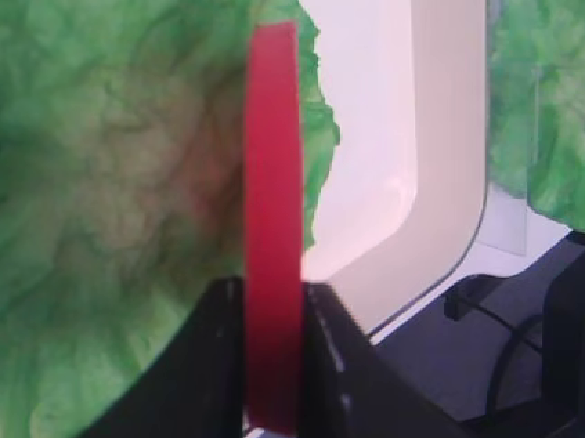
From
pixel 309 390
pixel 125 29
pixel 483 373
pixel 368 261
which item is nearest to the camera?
pixel 309 390

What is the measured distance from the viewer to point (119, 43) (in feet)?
0.456

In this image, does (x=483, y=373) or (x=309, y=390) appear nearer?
(x=309, y=390)

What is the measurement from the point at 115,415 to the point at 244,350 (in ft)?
0.091

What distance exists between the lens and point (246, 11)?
0.516 feet

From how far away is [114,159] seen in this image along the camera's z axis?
5.79 inches

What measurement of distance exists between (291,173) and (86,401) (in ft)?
0.295

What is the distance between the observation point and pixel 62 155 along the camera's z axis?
0.455 ft

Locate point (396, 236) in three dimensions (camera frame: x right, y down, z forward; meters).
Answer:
(0.040, 0.007, 0.265)

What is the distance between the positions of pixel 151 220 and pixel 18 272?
32 millimetres

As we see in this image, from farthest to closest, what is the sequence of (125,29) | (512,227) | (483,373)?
(483,373) → (512,227) → (125,29)

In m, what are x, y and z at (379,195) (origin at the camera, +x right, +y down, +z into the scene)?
(0.033, -0.009, 0.257)

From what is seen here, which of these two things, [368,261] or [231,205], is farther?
[368,261]

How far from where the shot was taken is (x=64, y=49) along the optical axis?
5.18 inches

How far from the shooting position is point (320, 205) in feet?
0.768

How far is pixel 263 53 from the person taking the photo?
0.359 feet

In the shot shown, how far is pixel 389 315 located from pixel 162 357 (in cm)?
15.6

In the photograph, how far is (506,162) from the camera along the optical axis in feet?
0.921

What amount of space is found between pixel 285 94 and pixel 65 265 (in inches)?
2.81

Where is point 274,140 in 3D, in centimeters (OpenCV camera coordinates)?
(-0.3, -1.2, 10.1)

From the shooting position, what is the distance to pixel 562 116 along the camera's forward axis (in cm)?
28.0

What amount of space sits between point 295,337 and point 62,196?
2.60 inches

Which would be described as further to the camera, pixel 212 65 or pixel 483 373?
pixel 483 373
